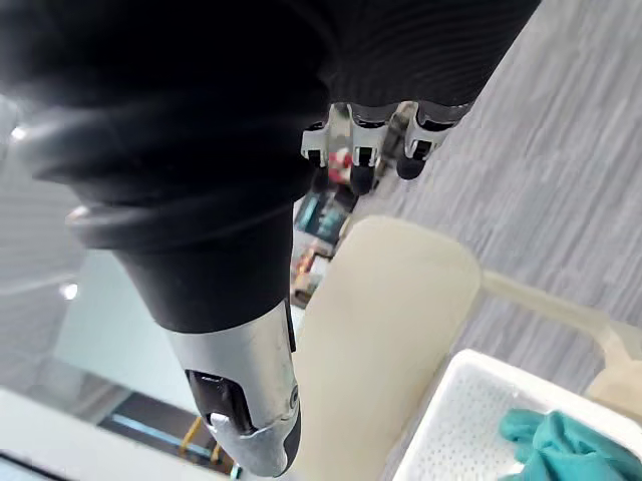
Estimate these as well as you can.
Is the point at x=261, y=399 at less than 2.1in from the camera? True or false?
false
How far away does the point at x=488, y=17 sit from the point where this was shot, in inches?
Somewhere near 2.4in.
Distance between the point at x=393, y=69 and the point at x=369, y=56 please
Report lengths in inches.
0.4in or so.
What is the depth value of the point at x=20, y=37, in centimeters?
3.4cm or so.
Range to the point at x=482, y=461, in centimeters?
Roughly 37.0cm.
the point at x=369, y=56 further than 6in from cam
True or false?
false
